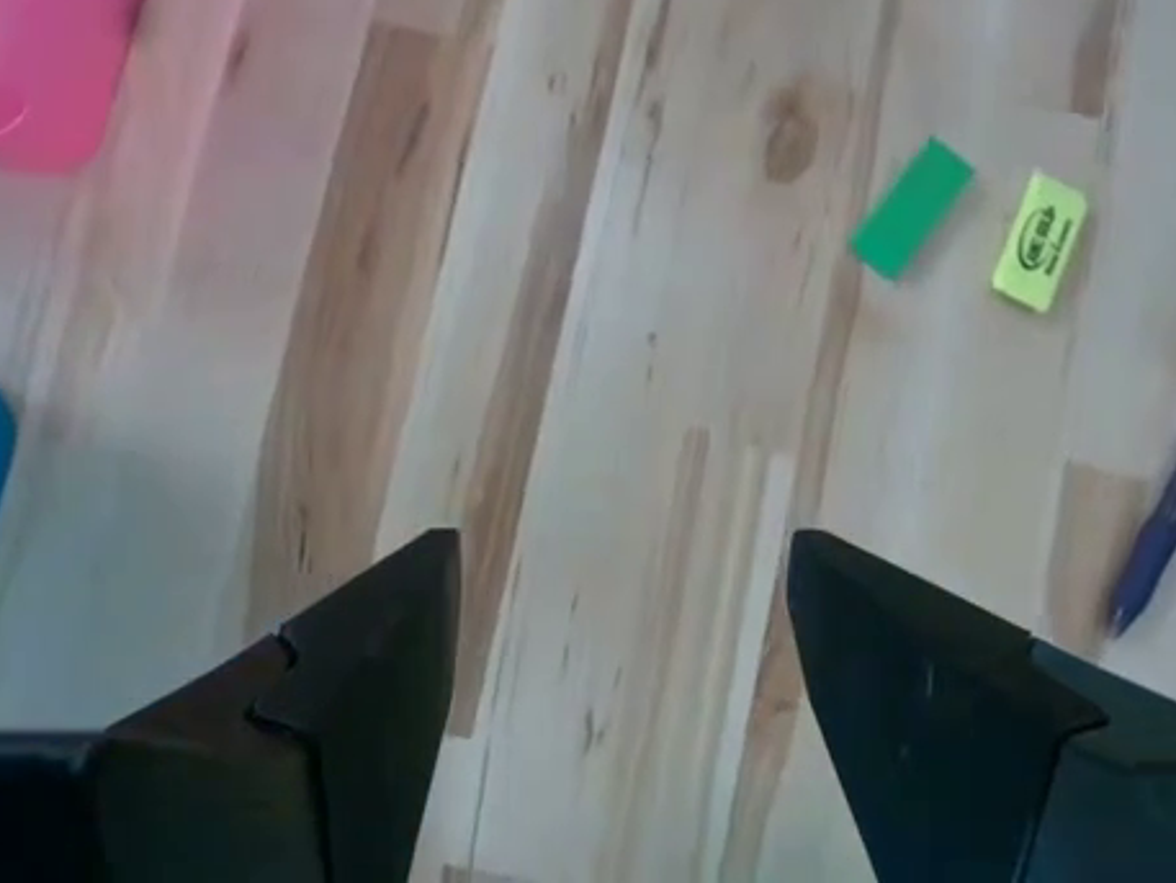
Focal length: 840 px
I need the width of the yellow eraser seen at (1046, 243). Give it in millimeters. Around 24 millimeters.
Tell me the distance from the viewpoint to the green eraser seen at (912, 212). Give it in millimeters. Around 294 millimeters.
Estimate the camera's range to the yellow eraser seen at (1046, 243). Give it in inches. Around 11.6 inches.
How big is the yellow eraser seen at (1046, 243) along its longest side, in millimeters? Around 47 millimeters.
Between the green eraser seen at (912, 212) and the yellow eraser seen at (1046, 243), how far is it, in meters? Around 0.049 meters.
